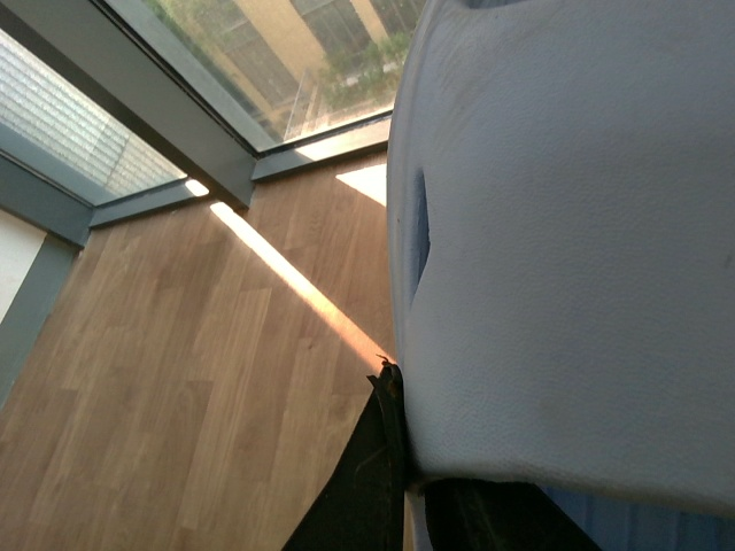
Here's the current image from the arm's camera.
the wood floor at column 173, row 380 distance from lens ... 44.4 inches
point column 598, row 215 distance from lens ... 2.5 inches
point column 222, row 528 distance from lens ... 33.9 inches
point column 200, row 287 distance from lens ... 49.7 inches
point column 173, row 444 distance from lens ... 40.3 inches
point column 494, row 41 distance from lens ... 3.1 inches
